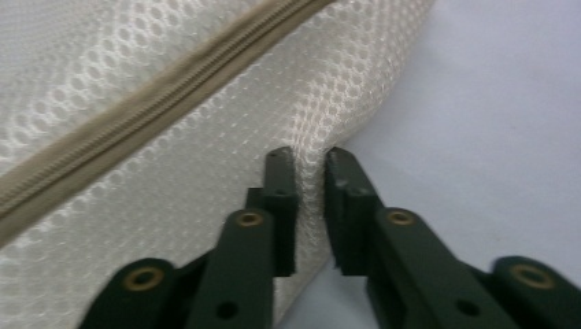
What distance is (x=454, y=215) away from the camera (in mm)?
106

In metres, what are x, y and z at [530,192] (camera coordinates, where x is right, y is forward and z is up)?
(0.087, 0.106, -0.010)

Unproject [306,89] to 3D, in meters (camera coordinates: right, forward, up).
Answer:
(0.006, 0.103, 0.026)

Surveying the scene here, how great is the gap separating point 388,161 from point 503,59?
0.233 ft

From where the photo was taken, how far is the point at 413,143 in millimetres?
118

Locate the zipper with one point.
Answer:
(156, 103)

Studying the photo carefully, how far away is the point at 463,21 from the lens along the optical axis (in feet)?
0.453

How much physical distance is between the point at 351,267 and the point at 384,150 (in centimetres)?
5.6

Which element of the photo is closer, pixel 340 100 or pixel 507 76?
pixel 340 100

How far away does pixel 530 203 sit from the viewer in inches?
4.13

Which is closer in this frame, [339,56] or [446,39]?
[339,56]

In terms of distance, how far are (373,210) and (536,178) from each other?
77 mm

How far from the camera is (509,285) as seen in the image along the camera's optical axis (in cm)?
5.4

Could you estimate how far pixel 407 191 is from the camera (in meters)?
0.111

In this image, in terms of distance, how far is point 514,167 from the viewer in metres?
0.110

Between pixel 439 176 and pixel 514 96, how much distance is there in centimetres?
4.9

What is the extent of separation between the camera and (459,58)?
13.1cm
